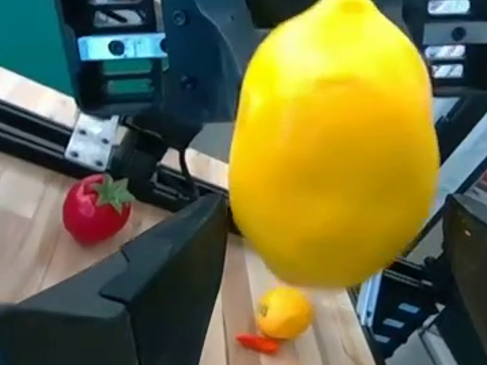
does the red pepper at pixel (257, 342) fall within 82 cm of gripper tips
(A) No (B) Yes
B

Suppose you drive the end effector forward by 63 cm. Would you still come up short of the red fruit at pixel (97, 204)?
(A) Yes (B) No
B

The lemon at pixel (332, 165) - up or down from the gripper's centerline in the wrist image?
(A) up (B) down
A

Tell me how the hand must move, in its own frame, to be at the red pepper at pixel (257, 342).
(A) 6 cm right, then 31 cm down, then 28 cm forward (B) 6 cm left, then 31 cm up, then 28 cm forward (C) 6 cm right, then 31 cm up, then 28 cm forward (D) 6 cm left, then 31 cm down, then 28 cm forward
D

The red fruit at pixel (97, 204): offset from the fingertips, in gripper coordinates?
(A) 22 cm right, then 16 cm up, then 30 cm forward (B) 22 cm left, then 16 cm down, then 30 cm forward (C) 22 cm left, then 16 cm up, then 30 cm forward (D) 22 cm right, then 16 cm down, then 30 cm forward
B

